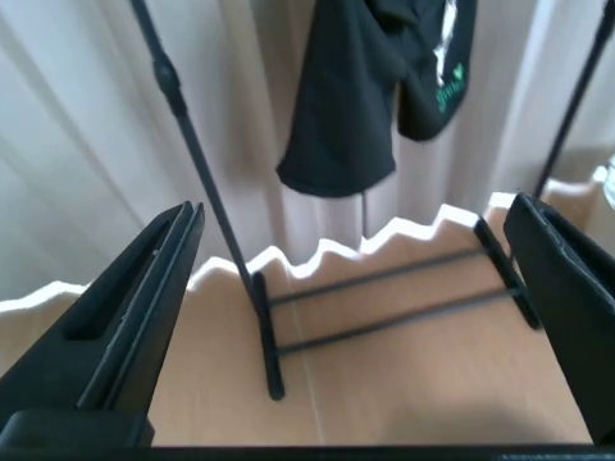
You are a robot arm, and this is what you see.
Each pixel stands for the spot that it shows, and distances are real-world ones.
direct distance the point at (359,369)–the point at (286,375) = 203mm
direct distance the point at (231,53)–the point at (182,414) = 918mm
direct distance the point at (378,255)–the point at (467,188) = 355mm
